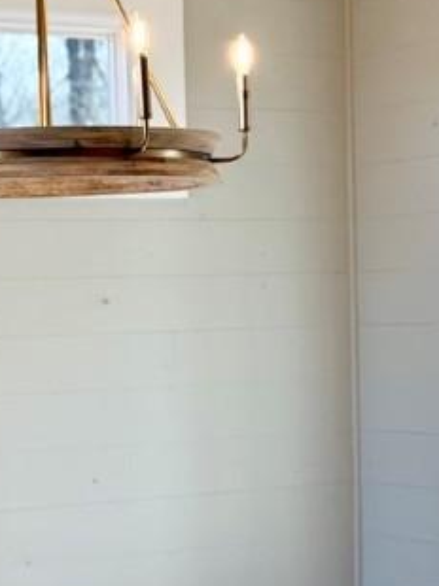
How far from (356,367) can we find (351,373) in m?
0.02

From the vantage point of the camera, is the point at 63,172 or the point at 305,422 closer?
the point at 63,172

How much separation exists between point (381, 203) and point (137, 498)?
111 centimetres

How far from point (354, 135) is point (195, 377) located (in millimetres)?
872

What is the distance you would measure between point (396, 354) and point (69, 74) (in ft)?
3.99

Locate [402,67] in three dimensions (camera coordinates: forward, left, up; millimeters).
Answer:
(5292, -513, 632)

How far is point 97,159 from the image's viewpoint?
237cm

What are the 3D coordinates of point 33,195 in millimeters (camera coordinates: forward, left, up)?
(2751, 274, 143)

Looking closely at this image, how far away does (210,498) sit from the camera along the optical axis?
5.26 metres

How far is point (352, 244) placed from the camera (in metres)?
5.50

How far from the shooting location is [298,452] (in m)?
5.41

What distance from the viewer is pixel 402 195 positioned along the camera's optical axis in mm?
5296

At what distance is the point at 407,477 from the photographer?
208 inches

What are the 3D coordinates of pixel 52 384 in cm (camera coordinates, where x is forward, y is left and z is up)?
(502, 45, -25)

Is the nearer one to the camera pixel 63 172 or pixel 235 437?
pixel 63 172

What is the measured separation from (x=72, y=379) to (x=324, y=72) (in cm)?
120

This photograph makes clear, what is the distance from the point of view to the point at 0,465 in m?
4.93

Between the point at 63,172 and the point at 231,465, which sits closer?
the point at 63,172

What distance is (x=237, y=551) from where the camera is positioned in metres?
5.31

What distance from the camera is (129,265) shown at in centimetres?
515

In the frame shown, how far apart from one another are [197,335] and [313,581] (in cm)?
82
